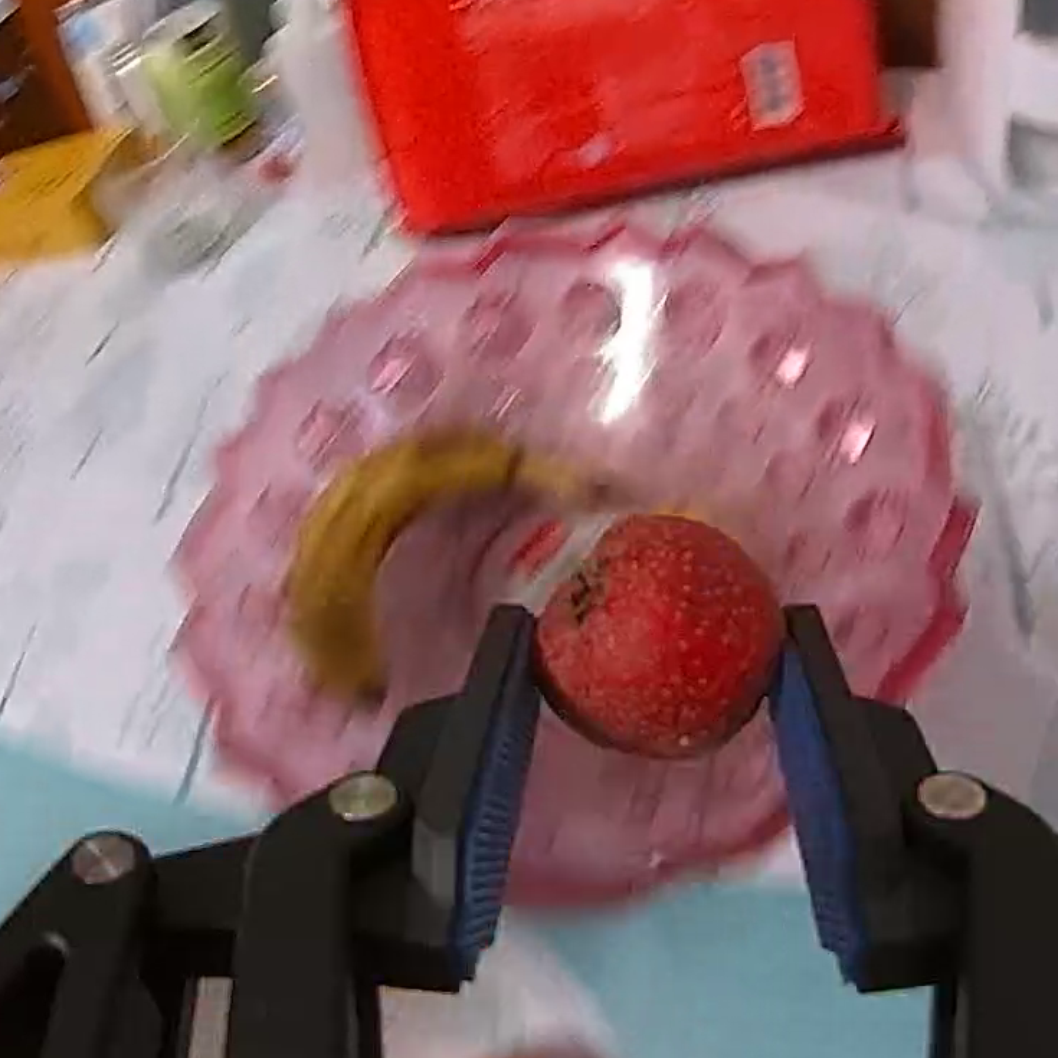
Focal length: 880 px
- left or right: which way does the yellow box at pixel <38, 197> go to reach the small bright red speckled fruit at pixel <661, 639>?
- right
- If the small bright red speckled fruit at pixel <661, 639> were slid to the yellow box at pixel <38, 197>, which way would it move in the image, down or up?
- up
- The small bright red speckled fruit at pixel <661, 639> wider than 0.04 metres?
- nope
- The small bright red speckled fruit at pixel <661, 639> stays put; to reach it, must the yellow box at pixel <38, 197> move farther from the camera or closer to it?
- closer
